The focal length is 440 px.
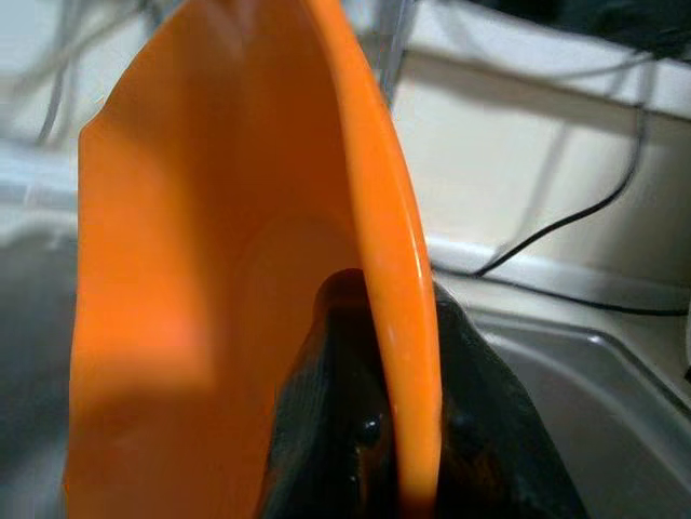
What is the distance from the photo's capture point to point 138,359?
187mm

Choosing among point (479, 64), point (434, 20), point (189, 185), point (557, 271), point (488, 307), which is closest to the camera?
point (189, 185)

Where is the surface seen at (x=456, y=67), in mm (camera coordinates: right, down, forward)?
(99, -160, 376)

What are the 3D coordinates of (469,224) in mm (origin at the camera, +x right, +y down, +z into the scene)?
(130, -29, 446)

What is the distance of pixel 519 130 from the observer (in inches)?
15.94

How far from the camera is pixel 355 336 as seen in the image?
2.57 inches

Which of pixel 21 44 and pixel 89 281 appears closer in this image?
pixel 89 281

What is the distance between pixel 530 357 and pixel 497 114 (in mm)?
220

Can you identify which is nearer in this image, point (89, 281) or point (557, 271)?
point (89, 281)

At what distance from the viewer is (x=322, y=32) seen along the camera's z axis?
63 millimetres

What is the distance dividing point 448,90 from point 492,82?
3.9 cm

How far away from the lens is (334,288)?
78mm

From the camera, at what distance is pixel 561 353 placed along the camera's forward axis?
0.387m

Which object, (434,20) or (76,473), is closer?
(76,473)

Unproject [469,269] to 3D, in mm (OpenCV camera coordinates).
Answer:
(132, 18, 453)

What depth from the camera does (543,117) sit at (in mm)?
396

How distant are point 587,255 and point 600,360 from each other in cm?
12.2

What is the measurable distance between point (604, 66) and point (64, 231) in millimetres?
476

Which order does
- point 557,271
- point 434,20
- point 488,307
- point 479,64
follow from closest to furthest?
point 434,20 < point 479,64 < point 488,307 < point 557,271

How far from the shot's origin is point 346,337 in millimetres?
65

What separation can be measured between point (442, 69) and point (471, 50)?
32 mm

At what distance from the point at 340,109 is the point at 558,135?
41.1 centimetres

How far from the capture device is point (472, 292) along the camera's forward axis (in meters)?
0.437
